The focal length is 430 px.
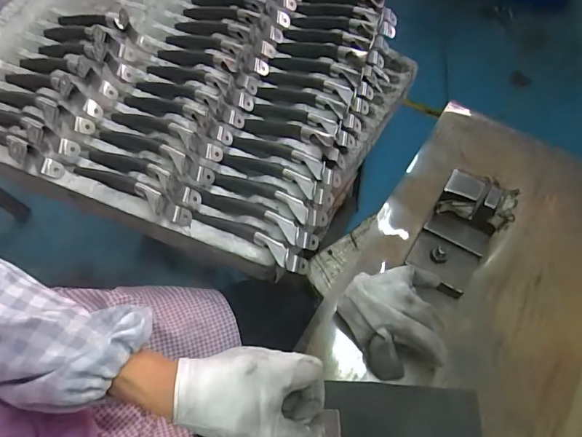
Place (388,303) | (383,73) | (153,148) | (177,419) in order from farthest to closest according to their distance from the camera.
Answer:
1. (383,73)
2. (153,148)
3. (388,303)
4. (177,419)

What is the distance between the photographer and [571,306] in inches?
16.52

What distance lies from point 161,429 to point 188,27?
603mm

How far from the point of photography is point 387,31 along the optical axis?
2.412ft

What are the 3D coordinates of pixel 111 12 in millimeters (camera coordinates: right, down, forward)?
(-289, -333, 694)

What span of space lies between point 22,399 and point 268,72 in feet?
1.777

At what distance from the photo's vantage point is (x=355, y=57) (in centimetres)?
68.8

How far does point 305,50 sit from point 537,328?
21.19 inches

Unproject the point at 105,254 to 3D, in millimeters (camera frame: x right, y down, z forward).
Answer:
(-535, 104, 1237)

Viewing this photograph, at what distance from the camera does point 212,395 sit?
1.020 feet

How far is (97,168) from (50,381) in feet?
1.205

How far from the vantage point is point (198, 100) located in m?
0.623

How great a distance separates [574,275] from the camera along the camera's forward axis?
432 mm

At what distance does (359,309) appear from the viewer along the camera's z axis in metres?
0.372

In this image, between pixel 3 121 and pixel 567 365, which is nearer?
pixel 567 365

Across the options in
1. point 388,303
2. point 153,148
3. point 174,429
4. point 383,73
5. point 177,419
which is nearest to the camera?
point 177,419

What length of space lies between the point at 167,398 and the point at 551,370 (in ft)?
1.125

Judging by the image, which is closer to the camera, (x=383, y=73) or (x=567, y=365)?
(x=567, y=365)

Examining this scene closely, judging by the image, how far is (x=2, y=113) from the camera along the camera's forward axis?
607 mm

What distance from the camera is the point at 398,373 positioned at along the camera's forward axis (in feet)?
1.270

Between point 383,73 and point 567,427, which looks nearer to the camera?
point 567,427

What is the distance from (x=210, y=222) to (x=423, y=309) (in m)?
0.312

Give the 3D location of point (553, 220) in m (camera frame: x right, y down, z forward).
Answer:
(0.286, 0.002, 0.468)
